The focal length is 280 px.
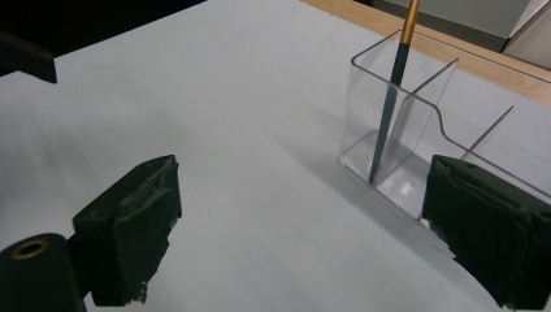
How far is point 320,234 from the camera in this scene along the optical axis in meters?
0.213

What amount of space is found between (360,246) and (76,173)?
0.263m

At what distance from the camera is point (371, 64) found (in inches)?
7.61

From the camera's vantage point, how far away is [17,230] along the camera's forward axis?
0.232 metres

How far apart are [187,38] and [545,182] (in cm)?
43.9

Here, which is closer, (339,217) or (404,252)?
(404,252)

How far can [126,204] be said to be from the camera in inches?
2.56

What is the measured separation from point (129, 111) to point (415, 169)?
296 millimetres

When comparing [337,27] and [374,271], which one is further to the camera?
[337,27]

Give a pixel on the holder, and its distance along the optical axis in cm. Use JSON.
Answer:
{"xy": [416, 130], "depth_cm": 16.7}

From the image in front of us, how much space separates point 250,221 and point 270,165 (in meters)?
0.057

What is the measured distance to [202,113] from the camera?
0.308m

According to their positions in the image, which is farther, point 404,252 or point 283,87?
point 283,87

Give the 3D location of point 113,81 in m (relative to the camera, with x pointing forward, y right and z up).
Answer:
(0.356, -0.204, 0.096)

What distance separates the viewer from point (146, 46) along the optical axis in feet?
1.336

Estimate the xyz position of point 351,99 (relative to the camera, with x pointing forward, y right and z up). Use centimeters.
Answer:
(19.8, 5.4, 4.0)

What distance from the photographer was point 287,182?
0.801 ft

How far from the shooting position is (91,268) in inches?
2.43
